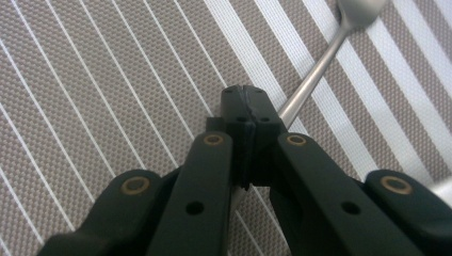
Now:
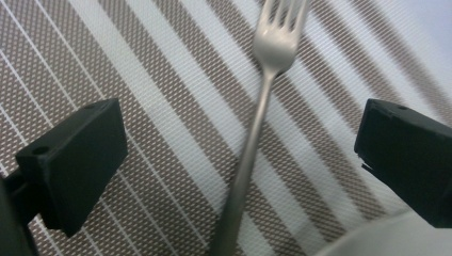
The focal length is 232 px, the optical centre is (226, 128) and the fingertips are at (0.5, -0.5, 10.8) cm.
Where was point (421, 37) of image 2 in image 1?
out of view
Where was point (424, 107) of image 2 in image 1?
out of view
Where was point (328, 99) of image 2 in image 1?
[409, 68]
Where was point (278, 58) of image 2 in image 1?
[361, 11]
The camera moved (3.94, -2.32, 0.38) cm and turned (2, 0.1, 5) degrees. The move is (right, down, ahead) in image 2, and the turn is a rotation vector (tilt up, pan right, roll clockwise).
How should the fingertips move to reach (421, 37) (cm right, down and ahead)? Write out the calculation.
Match in image 1: out of view, so can't triangulate
Depth: about 12.9 cm
Right of the camera: about 11.0 cm
Down from the camera: about -5.1 cm
From the fingertips = (right, down, depth) - fingertips = (11.0, -5.1, 12.9) - (0.5, -0.5, 10.8) = (10.5, -4.6, 2.1) cm
Between the fingers? no
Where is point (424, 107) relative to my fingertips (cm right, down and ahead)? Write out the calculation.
Match in image 1: out of view, so can't triangulate
Depth: about 12.3 cm
Right of the camera: about 10.7 cm
Down from the camera: about -1.1 cm
From the fingertips = (right, down, depth) - fingertips = (10.7, -1.1, 12.3) - (0.5, -0.5, 10.8) = (10.2, -0.6, 1.5) cm
Between the fingers? no
